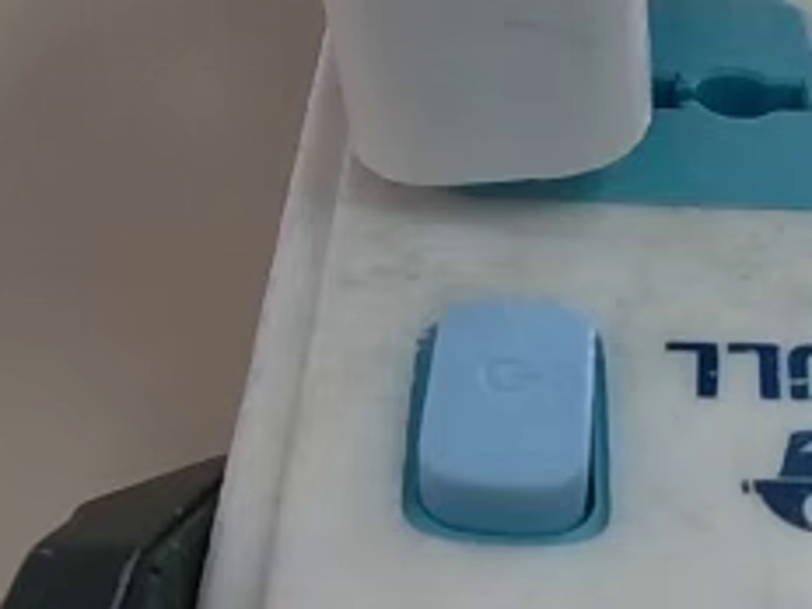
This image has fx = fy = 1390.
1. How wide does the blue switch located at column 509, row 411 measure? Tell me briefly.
I'd say 1.2 cm.
